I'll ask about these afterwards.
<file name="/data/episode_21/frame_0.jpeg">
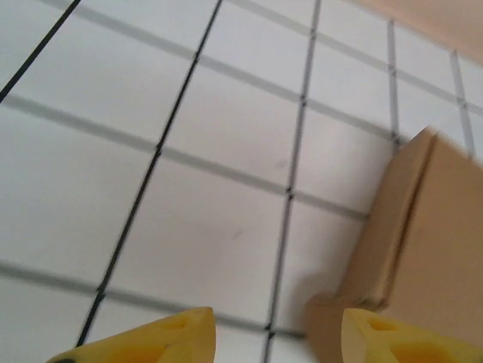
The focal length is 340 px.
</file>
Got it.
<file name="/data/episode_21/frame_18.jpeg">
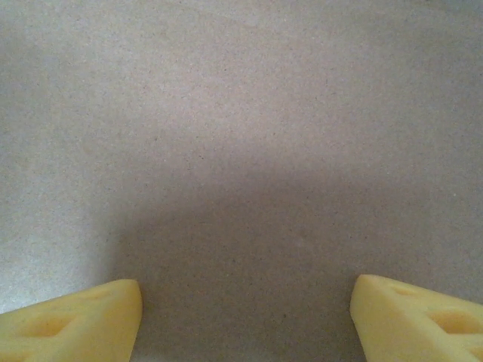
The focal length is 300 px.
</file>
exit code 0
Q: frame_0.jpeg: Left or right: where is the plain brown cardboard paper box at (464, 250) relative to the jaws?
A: right
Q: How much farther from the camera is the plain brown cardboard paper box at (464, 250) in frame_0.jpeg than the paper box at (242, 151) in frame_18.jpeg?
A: 12.4 cm
